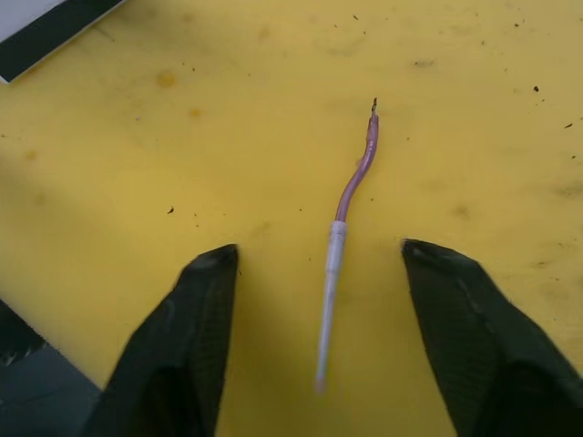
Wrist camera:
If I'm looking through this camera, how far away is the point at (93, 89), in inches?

Its depth is about 5.1in.

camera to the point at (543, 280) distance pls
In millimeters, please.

Close to 97mm.

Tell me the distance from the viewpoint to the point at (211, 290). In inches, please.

I'd say 3.3in.

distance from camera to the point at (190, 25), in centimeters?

14.2cm from the camera.

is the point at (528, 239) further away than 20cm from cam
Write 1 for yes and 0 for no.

0

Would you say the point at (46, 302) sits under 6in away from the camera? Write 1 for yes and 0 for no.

1

